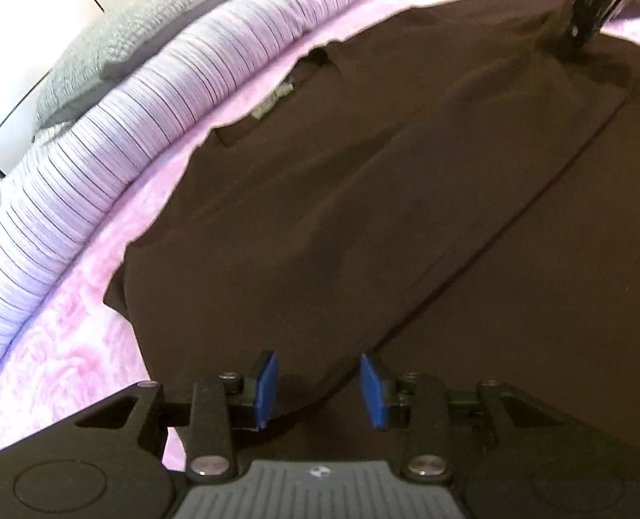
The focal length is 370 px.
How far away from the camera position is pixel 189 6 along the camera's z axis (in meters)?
0.415

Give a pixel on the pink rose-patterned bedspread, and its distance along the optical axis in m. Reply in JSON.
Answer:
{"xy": [43, 351], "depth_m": 0.312}

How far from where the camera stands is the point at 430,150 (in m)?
0.211

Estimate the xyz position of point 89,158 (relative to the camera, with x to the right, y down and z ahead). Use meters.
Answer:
(-0.266, -0.121, 0.356)

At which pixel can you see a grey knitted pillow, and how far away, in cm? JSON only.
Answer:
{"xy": [148, 48], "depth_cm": 39.2}

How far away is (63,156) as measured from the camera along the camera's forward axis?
0.347 metres

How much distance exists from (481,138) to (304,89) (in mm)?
217

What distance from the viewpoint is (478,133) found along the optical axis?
0.702 feet

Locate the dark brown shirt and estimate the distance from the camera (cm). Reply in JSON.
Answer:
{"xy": [426, 192], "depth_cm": 20.1}

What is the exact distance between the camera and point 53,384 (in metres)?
0.276

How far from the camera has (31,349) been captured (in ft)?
1.070

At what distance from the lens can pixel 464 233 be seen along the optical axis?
18.3 cm

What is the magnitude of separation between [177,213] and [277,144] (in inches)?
4.25

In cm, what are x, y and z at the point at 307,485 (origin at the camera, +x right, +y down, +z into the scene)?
(-0.2, 3.9, 5.6)

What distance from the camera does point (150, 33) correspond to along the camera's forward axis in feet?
1.286

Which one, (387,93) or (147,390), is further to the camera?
(387,93)

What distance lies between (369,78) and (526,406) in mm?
324

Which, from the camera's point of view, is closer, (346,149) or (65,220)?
(346,149)

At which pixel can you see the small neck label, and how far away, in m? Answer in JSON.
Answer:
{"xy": [272, 102], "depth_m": 0.367}

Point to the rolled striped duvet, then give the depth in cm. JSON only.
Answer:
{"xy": [78, 152], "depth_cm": 35.0}

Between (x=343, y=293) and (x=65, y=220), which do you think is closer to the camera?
(x=343, y=293)

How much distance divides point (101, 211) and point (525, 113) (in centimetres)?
44.2
